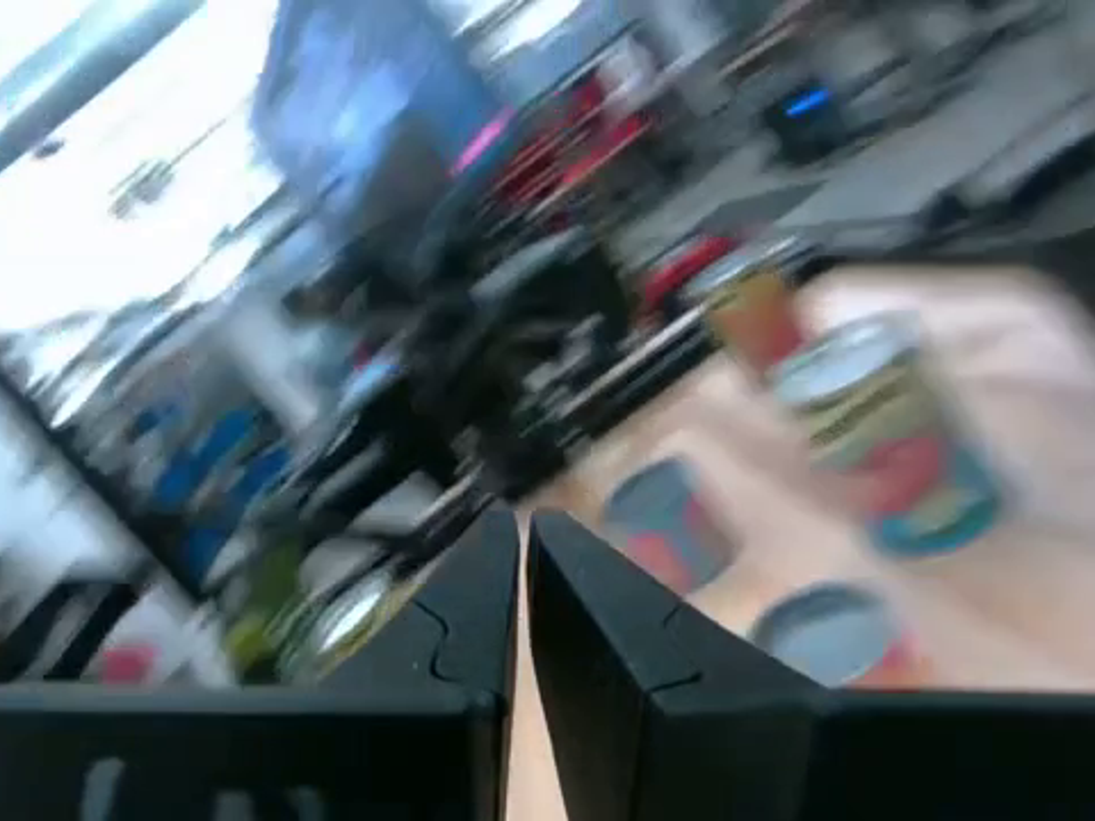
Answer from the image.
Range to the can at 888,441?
Roughly 33.3 centimetres
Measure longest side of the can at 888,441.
Roughly 11.4 centimetres
